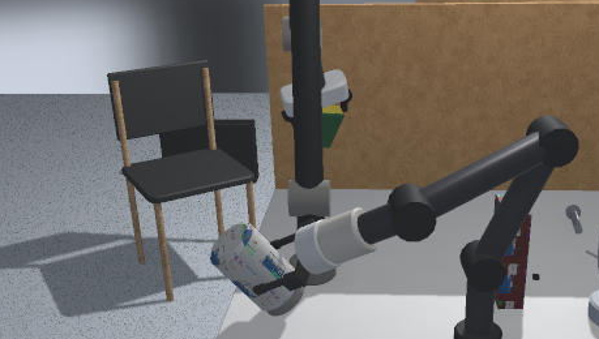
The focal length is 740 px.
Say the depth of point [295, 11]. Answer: 4.1 ft
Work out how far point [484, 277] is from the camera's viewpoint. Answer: 3.4 ft
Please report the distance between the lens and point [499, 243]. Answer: 3.4 ft
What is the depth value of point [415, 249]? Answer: 4.7 ft
